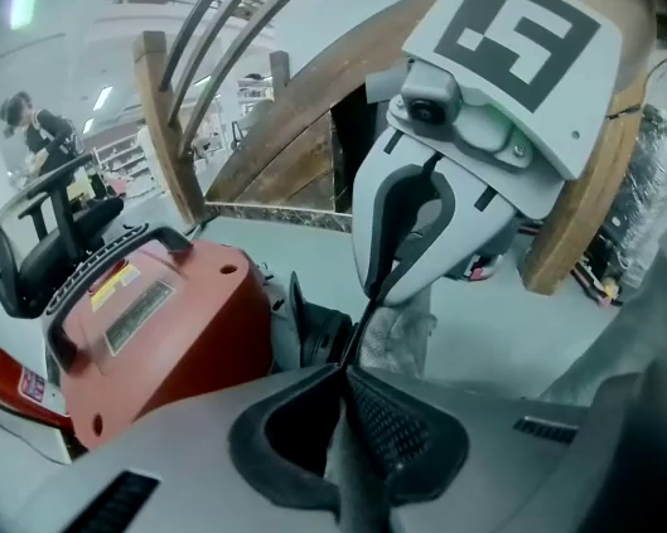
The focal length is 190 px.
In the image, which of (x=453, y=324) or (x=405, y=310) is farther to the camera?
(x=453, y=324)

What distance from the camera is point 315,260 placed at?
2.916 feet

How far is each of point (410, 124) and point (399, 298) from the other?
0.10m

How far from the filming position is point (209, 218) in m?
1.28

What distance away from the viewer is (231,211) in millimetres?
1240

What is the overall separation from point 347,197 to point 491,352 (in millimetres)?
962

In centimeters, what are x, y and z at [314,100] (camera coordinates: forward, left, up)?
(65.6, 8.4, 69.4)

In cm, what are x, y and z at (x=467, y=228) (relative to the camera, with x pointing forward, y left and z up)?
(8.7, -7.0, 2.1)

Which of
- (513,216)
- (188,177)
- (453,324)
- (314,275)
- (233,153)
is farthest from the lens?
(188,177)

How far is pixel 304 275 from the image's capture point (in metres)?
0.82

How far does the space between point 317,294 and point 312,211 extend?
1.632 feet

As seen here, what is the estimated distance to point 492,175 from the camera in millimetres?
74

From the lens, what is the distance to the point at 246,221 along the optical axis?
1.22 m

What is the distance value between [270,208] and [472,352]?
47.67 inches

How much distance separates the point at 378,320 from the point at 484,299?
0.79 m

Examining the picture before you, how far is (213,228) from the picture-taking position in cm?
119.4

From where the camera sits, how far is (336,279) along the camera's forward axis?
31.37 inches

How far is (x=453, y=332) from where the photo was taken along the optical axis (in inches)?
22.51

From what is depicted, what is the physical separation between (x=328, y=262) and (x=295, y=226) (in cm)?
38.6

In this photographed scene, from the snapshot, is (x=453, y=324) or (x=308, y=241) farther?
(x=308, y=241)

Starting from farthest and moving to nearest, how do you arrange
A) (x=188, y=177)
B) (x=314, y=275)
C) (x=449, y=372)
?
1. (x=188, y=177)
2. (x=314, y=275)
3. (x=449, y=372)

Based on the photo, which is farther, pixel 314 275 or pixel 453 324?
pixel 314 275

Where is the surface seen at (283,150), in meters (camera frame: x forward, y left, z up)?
(0.856, 0.251, 0.574)
